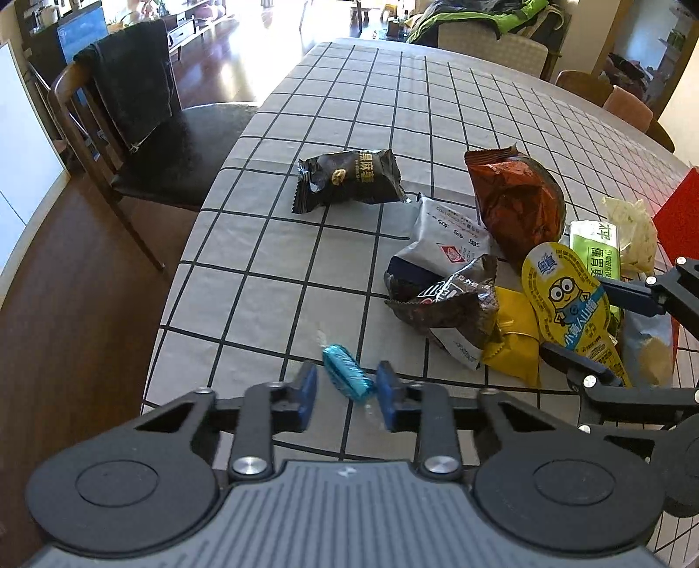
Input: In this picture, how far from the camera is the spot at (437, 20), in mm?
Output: 1257 mm
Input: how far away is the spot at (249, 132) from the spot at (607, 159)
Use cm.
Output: 47.6 cm
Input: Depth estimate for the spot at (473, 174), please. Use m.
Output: 0.186 m
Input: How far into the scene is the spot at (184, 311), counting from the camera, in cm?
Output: 18.2 cm
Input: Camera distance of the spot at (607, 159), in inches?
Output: 13.1 in
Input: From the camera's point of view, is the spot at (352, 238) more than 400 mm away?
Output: no
